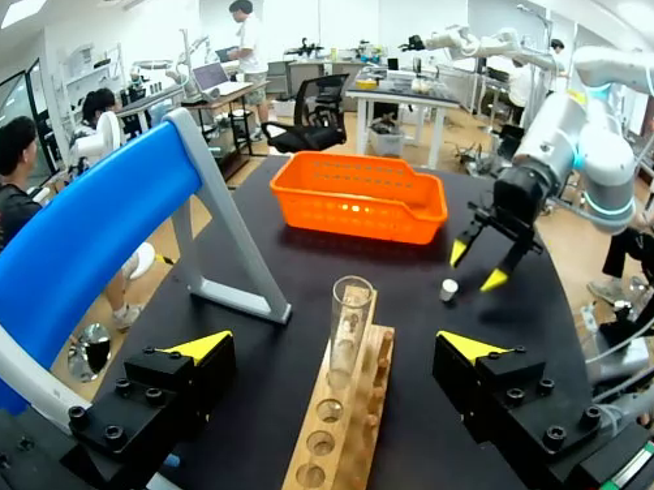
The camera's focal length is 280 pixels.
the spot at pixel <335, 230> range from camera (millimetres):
483
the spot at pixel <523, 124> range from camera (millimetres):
1964
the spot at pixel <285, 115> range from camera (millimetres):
3487
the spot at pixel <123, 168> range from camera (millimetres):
153
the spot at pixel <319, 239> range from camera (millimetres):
480
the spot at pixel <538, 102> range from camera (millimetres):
1543
